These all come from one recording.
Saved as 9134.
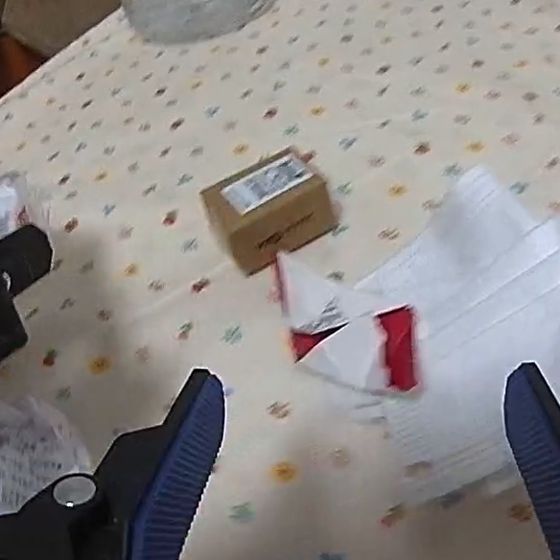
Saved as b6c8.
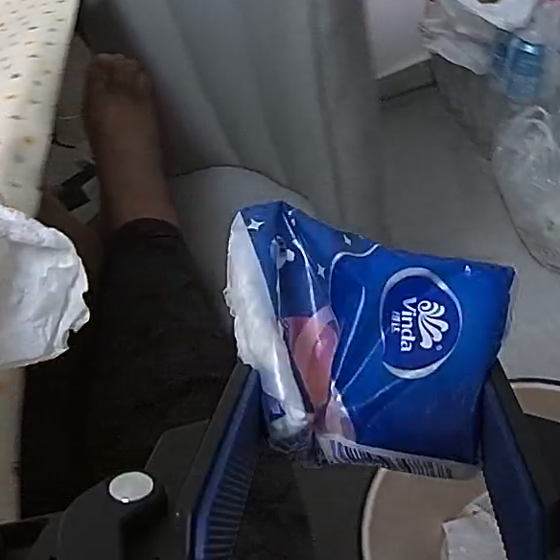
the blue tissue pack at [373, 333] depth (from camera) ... 4.6 inches
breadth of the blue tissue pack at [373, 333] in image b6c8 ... 2.1 inches
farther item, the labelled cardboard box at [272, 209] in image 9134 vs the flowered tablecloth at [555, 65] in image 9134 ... The flowered tablecloth
